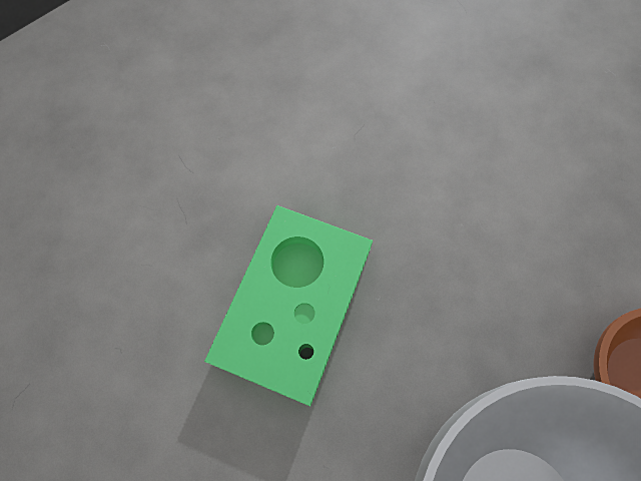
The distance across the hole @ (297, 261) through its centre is 3.8 cm.
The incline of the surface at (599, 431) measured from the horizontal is 62°.
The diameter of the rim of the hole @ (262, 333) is 1.6 cm.
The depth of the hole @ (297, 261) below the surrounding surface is 1.6 cm.
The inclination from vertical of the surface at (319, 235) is 90°.
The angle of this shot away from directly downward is 19°.
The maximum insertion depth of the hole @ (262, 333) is 1.0 cm.
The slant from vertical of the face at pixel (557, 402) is 22°.
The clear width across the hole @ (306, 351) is 1.0 cm.
